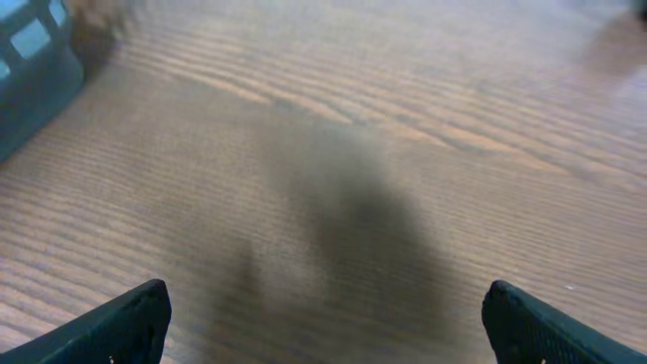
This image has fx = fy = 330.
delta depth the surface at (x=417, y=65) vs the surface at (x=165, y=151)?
0.065 m
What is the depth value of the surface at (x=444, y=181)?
0.220 m
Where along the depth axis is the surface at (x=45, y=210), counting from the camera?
0.188 m
